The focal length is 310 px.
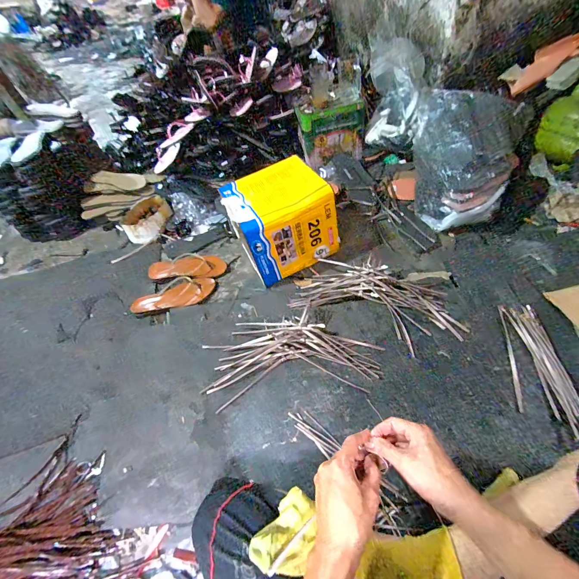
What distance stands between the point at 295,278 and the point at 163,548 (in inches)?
26.28

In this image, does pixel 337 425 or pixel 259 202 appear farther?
pixel 259 202

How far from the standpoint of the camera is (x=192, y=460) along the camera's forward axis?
624 millimetres

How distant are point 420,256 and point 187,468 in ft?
2.619

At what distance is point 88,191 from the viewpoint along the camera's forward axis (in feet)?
3.936

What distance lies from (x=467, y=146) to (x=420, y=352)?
649mm

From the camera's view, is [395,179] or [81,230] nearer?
[395,179]

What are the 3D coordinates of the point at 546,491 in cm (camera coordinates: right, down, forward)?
(36.9, 29.0, 43.9)

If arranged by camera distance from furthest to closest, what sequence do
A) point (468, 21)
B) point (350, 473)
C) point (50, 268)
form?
point (50, 268) → point (468, 21) → point (350, 473)

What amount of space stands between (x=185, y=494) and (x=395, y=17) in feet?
5.500

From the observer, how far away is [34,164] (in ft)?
3.471

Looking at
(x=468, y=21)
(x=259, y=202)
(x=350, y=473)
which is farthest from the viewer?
(x=468, y=21)

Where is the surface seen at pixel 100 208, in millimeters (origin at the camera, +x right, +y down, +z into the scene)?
(-750, -322, 1212)

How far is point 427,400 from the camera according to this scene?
2.047ft

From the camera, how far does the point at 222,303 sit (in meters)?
0.889

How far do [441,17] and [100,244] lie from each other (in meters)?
1.402

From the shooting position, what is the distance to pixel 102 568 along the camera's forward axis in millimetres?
540

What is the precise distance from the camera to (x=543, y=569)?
0.304 meters

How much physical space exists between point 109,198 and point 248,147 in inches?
23.45

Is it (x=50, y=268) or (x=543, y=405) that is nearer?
(x=543, y=405)

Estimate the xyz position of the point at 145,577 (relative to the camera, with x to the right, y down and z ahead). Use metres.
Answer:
(-0.249, 0.500, 0.530)

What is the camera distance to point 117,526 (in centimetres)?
57.6

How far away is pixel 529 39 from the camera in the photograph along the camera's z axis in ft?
3.128
